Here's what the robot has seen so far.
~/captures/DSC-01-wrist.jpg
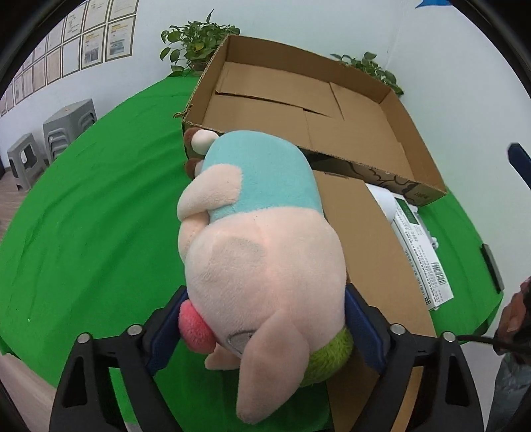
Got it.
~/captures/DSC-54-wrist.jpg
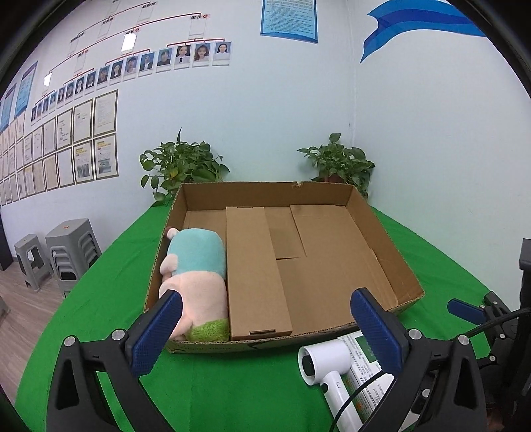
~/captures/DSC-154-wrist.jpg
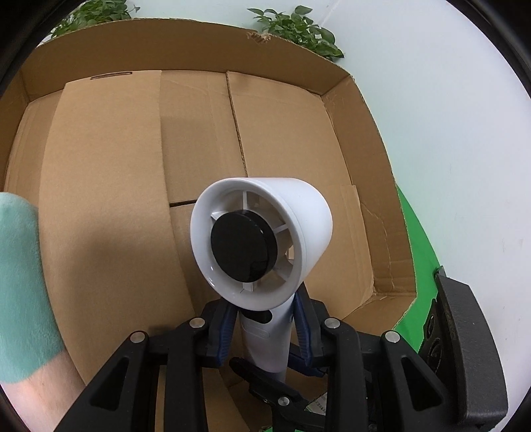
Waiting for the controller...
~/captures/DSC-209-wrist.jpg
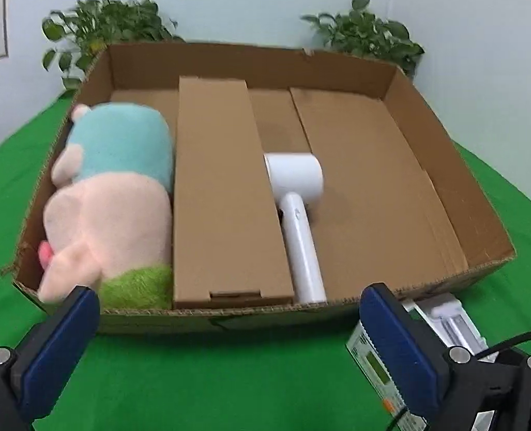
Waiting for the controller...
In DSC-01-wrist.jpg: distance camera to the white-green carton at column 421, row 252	204 millimetres
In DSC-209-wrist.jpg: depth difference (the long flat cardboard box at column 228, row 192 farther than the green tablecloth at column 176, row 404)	52 millimetres
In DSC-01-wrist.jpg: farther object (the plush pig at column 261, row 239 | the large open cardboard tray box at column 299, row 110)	the large open cardboard tray box
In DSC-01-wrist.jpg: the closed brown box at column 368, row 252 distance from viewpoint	150 millimetres
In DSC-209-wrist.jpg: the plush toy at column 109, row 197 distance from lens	180 millimetres
